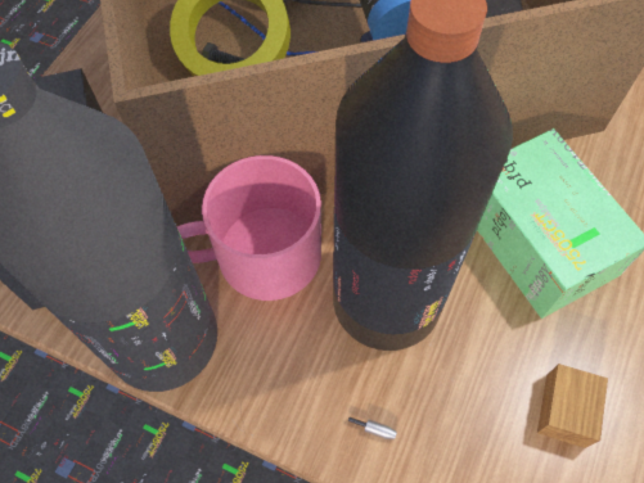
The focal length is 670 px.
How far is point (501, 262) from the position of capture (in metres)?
0.550

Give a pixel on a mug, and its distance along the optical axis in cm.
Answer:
(261, 224), 56.7 cm

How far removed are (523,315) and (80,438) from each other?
104.2 cm

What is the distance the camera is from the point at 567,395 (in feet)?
1.557

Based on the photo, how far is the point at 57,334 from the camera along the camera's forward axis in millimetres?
529

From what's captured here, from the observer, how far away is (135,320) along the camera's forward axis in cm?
38.1

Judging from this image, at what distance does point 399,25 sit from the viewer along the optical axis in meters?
0.541

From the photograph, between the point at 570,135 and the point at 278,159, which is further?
the point at 570,135

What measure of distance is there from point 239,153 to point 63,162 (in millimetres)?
228

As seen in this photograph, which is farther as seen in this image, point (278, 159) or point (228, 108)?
point (278, 159)

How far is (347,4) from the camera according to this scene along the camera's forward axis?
676mm

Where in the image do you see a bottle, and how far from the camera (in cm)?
[79, 220], 29.3 cm

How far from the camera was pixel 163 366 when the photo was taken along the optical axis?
46.0 cm

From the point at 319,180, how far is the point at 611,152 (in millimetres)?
267

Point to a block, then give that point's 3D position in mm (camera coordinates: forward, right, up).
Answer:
(573, 406), at (471, 176, -115)

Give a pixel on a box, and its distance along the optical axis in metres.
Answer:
[557, 225], 0.498 metres

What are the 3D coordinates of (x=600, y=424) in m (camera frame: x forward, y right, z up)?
(0.465, 0.192, -0.126)

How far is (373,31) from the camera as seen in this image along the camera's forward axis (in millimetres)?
540

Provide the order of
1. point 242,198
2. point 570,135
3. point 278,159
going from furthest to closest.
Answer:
point 570,135
point 242,198
point 278,159

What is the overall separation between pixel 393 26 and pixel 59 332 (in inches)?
14.31

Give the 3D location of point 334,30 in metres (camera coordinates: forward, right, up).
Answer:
(0.665, 0.013, 0.212)
